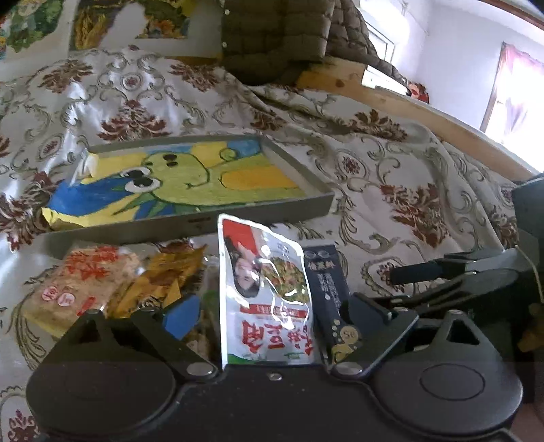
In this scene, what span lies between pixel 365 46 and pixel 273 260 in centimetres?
100.0

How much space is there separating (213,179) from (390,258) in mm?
275

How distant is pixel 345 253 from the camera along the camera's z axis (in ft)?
1.018

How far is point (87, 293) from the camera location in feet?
0.480

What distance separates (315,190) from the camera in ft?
1.200

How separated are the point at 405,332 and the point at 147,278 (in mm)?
184

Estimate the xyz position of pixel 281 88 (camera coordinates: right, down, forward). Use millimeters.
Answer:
(18, -440, 672)

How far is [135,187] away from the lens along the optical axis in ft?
1.057

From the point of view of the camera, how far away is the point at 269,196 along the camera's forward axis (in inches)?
14.29

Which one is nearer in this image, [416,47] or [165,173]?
[165,173]

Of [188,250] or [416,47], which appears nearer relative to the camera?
[188,250]

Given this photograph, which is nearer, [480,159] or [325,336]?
[325,336]

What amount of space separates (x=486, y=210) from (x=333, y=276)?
13.96 inches

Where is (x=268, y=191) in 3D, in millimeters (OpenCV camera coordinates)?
(-11, -64, 374)

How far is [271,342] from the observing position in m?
0.159

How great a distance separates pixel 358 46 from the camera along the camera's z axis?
731 mm

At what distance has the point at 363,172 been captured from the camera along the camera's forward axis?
0.481 meters

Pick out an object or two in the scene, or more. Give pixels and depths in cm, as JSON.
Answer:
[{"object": "orange cracker pack", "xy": [82, 282], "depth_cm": 15.1}, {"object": "dark quilted jacket", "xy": [272, 34], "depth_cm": 66.0}, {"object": "dark blue stick pack", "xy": [328, 296], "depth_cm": 22.4}, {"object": "grey tray", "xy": [190, 224], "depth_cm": 25.0}, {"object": "yellow packet", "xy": [170, 275], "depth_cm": 18.4}, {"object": "wooden bed rail", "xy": [408, 109], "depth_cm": 51.5}]
